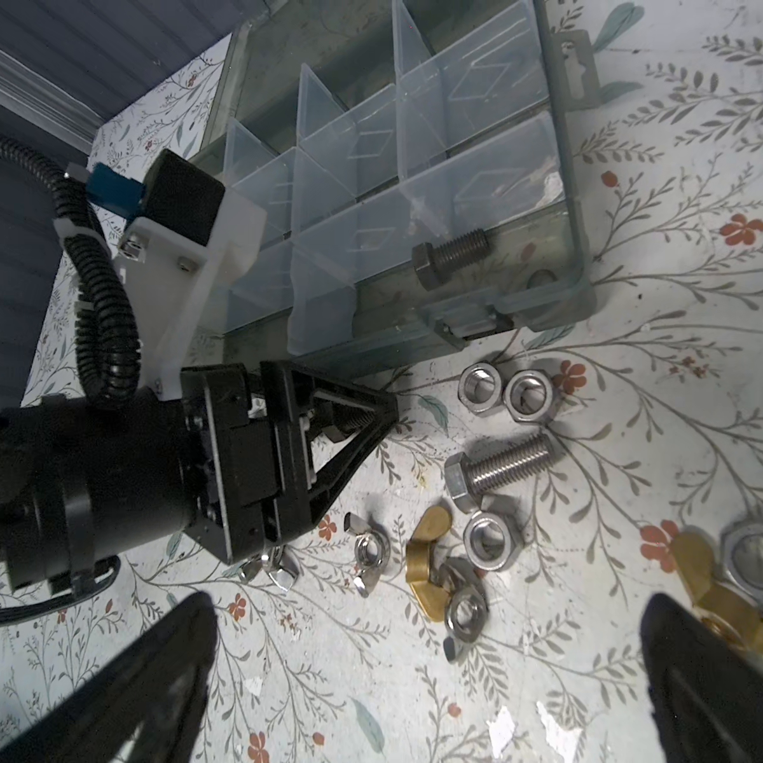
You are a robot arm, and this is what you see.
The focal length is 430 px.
If you push the organiser case at column 575, row 218 toward the centre of the photo, on which side of it are you, left or right? Right.
To set a cup down right next to the organiser case at column 575, row 218, which side of the image should it go on, left or right? Right.
